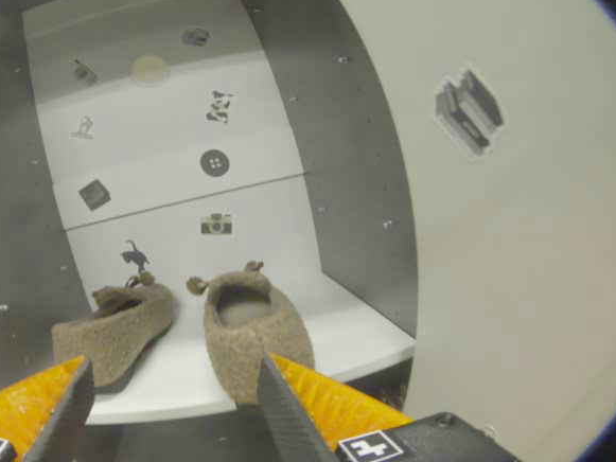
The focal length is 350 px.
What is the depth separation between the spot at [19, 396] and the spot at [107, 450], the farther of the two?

21.7 cm

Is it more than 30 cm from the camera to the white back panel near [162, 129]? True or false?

true

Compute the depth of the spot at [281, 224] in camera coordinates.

47.2 cm

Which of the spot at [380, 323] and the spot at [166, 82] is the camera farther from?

the spot at [166, 82]

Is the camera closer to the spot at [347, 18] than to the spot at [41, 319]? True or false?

true

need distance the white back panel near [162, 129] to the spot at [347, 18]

30.2 cm

